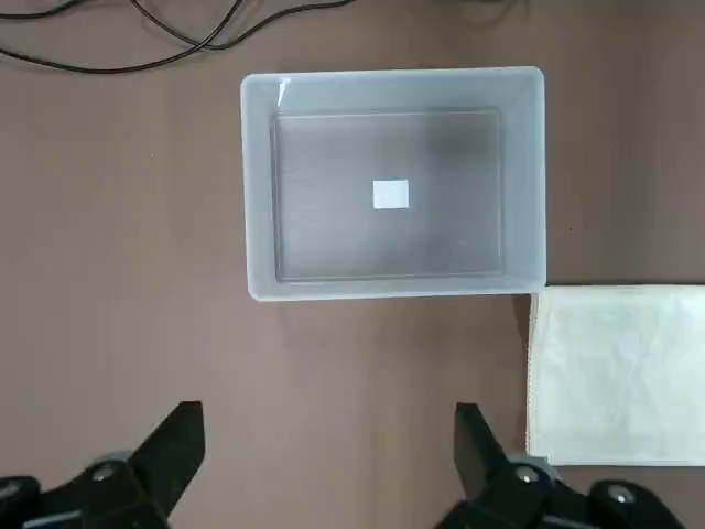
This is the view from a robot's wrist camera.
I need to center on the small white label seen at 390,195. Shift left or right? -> right
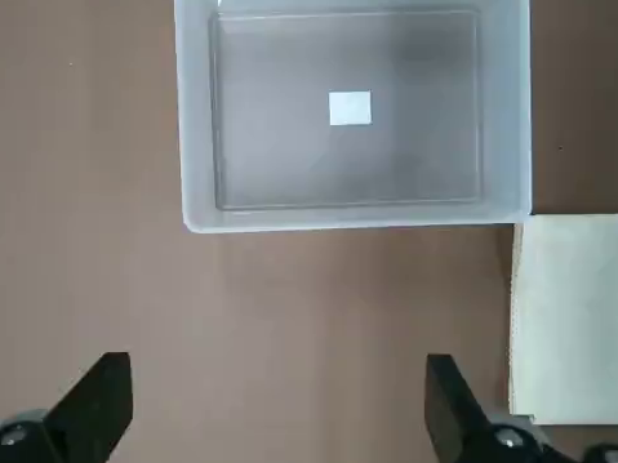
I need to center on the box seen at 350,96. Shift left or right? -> right
